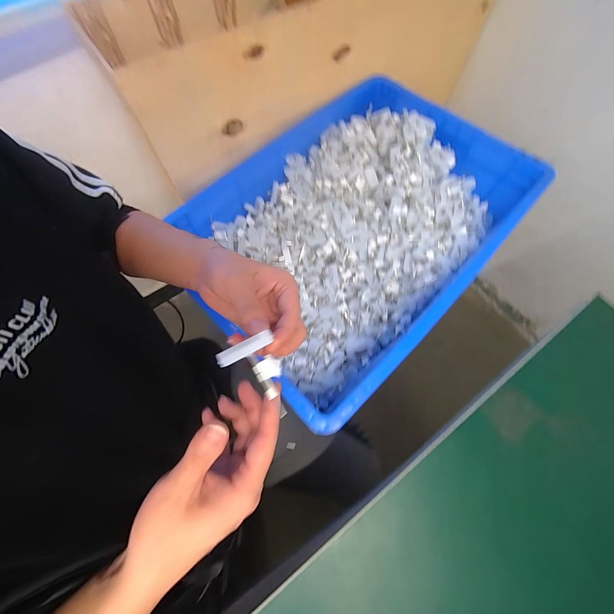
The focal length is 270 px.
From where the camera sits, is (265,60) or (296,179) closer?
(265,60)

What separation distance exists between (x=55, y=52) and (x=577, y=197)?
117.1cm

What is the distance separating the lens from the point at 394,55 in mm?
549

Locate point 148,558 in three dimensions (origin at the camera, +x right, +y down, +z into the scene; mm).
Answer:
(-99, 158, 171)

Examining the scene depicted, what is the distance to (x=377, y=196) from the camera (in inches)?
22.34

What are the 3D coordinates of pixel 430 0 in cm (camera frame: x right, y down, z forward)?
(23.1, -57.3, 50.8)

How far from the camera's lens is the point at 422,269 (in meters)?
0.52

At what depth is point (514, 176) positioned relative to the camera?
50.4 centimetres

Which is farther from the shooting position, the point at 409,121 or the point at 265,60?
the point at 409,121

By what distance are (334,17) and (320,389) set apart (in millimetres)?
624

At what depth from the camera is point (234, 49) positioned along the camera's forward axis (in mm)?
386

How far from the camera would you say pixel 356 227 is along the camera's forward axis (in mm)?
554

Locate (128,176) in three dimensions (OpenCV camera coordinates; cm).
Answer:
(-39.8, -29.3, 60.8)

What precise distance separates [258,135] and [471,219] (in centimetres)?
44.0

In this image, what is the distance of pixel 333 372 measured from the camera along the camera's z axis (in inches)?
20.37

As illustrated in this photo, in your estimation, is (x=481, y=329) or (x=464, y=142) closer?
(x=464, y=142)

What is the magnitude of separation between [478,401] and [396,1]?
2.163 ft

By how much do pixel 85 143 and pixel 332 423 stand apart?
2.300 ft

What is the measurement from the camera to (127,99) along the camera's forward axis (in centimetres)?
37.7

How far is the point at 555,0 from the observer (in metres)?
0.56

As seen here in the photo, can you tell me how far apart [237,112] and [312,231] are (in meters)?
0.25

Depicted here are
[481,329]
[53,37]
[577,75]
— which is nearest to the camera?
[53,37]

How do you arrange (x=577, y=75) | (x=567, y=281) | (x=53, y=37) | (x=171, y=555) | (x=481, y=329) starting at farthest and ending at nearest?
1. (x=481, y=329)
2. (x=567, y=281)
3. (x=577, y=75)
4. (x=53, y=37)
5. (x=171, y=555)
